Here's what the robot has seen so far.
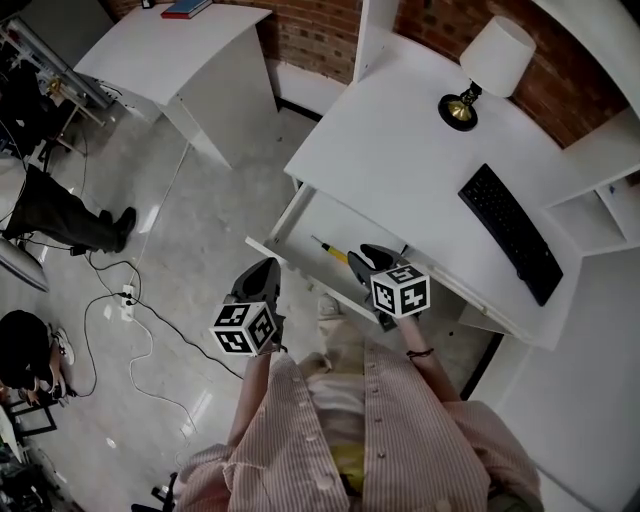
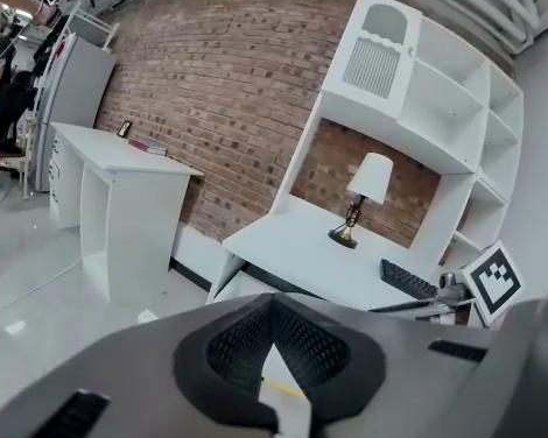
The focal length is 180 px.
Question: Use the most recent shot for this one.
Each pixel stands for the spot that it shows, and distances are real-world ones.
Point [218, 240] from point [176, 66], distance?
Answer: Measured in 3D, the distance from point [218, 240] to point [176, 66] is 1336 mm.

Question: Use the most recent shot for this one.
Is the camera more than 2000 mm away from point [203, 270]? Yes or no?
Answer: no

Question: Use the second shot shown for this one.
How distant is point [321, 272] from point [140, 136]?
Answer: Measured point to point, point [140, 136] and point [321, 272] are 1576 mm apart.

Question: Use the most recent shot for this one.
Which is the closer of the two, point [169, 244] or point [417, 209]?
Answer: Of point [169, 244] and point [417, 209], the one in front from the camera's view is point [417, 209].

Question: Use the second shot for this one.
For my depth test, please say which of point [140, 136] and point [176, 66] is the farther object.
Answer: From the camera's viewpoint, the farther of point [140, 136] and point [176, 66] is point [140, 136].

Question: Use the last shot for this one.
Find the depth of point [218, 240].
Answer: Along the camera's viewing axis, point [218, 240] is 1108 mm out.

